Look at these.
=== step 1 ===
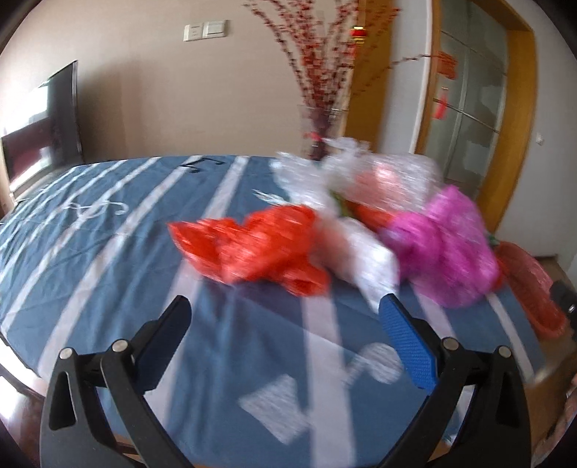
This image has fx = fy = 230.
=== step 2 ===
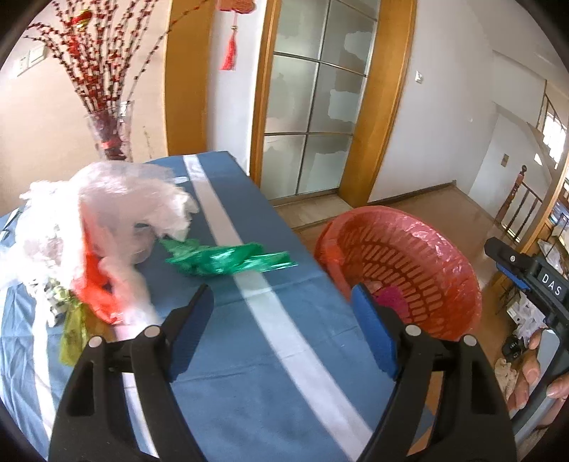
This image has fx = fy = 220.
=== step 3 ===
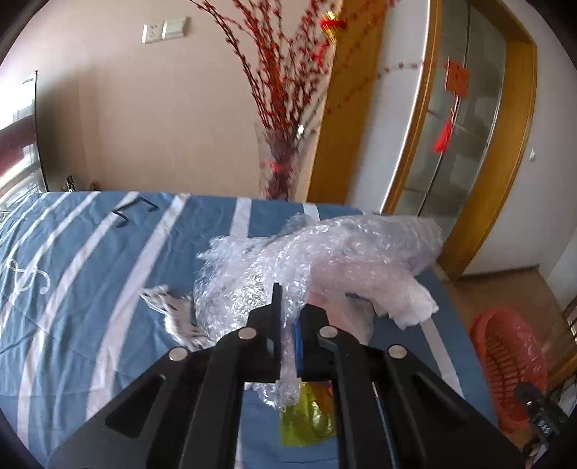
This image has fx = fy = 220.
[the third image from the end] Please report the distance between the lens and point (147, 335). Approximately 6.9 cm
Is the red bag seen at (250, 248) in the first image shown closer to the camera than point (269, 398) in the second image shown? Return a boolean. False
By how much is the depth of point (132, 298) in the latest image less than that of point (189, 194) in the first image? 15.0 cm
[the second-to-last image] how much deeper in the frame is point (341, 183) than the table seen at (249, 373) Approximately 167.1 cm
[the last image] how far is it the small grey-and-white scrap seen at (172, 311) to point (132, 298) Approximately 7.3 cm
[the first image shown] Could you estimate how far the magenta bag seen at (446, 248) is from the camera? Approximately 19.3 cm
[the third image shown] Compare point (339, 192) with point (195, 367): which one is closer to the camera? Point (195, 367)
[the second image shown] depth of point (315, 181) Approximately 169.9 cm
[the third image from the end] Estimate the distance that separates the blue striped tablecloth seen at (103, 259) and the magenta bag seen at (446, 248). Approximately 40.0 cm
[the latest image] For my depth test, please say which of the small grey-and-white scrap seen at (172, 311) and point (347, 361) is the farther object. The small grey-and-white scrap seen at (172, 311)
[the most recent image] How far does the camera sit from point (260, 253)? Approximately 15.8 cm
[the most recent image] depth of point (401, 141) Approximately 76.4 cm
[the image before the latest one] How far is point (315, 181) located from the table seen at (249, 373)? Approximately 166.4 cm
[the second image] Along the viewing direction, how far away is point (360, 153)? Approximately 153.8 cm
